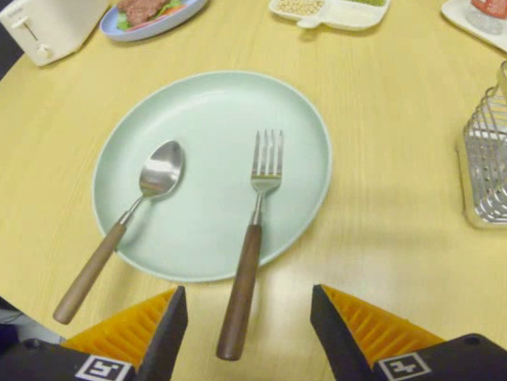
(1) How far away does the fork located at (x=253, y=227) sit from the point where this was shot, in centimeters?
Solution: 21 centimeters
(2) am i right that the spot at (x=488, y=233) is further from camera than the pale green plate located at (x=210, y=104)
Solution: no
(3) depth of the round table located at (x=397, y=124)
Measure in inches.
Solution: 10 inches
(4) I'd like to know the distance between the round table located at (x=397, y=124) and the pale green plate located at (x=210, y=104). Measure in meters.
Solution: 0.18 meters
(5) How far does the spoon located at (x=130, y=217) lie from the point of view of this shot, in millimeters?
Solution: 223 millimeters
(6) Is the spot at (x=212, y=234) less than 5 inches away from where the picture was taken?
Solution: no
